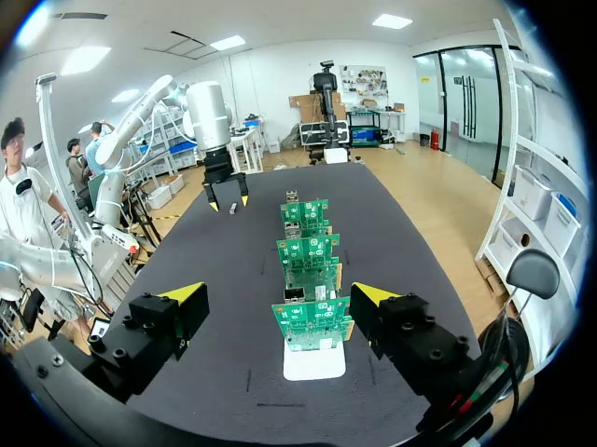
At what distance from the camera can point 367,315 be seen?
8.6 centimetres

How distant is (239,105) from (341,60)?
2350 mm

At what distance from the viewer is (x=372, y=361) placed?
0.184m

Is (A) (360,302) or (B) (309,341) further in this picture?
(B) (309,341)

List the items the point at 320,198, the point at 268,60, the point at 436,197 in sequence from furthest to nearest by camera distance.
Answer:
the point at 268,60, the point at 436,197, the point at 320,198

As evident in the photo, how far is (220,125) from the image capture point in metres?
0.448

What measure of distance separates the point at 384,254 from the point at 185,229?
1.763ft

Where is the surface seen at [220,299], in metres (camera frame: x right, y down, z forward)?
(-0.117, 0.147, 0.317)

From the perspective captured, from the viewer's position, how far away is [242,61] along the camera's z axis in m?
3.000

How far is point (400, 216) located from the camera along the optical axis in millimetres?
429

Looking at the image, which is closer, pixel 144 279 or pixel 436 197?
pixel 144 279

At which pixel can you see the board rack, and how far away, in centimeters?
(312,358), 20.2 centimeters

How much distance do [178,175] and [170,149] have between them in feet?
3.440

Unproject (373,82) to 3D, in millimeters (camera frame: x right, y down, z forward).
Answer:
(1830, -2834, 3111)

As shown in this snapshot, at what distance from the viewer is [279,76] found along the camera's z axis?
3.193 m

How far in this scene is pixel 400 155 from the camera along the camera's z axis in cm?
286.3

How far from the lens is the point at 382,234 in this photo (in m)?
0.389

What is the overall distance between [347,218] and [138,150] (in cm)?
382.1
